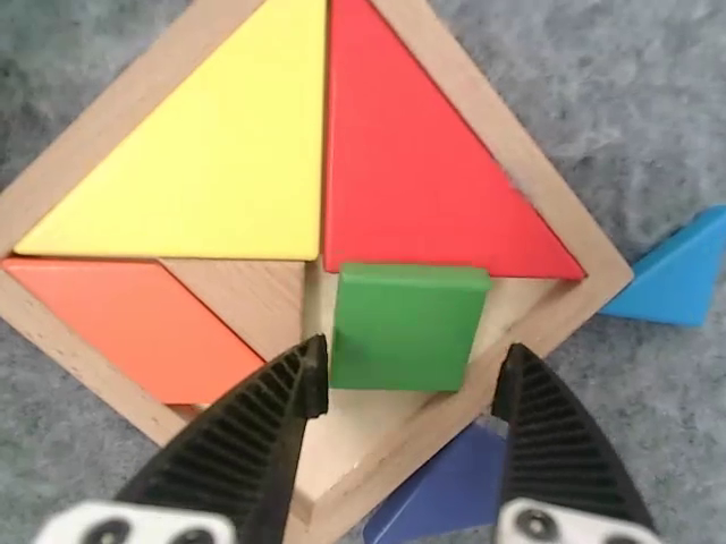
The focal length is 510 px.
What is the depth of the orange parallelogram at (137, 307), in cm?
12.6
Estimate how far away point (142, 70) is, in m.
0.114
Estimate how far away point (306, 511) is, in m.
0.148
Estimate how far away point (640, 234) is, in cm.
15.3
